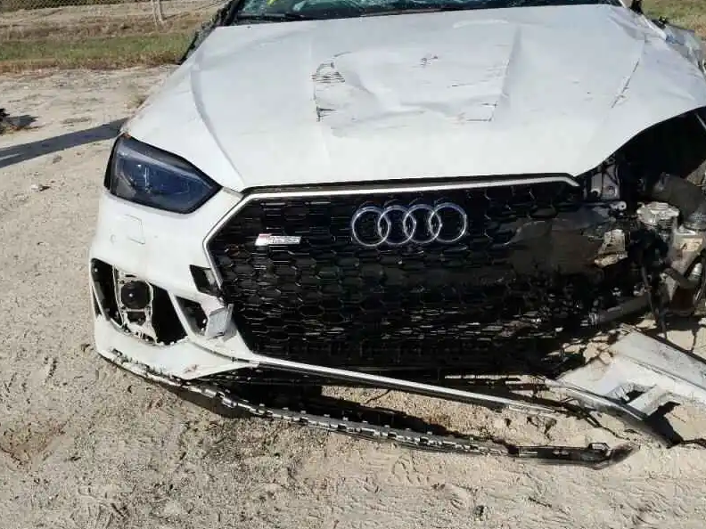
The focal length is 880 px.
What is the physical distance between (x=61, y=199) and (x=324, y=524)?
11.0 ft

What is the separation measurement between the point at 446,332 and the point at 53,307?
2.12m

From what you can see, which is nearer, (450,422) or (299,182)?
(299,182)

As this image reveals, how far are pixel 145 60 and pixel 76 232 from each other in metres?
5.89

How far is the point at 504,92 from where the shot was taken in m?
2.53

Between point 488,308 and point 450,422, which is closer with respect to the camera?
point 488,308

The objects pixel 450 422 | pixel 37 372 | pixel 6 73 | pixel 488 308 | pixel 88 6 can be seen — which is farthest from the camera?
pixel 88 6

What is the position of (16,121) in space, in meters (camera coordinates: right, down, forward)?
(-2.71, -1.16, 7.26)

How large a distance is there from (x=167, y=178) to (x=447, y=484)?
3.85 ft

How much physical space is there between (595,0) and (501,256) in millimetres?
1697

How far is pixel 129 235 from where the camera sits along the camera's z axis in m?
2.54

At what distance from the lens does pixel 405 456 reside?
2648 mm

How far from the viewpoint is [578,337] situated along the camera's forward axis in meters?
2.43

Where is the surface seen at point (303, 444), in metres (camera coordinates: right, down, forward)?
(-0.15, 0.55, 2.73)

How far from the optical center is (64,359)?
11.1 feet

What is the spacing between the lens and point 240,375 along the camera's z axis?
2.42 metres

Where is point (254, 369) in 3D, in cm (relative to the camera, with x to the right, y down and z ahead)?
(-26, 28, 239)

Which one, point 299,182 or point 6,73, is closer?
point 299,182

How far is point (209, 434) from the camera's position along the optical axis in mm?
2842

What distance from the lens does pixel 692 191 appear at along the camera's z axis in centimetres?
250

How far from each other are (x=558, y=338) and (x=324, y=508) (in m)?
0.79

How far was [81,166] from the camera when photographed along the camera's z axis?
5765mm

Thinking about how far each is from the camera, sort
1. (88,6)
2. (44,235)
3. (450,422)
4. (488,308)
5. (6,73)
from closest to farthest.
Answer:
(488,308), (450,422), (44,235), (6,73), (88,6)
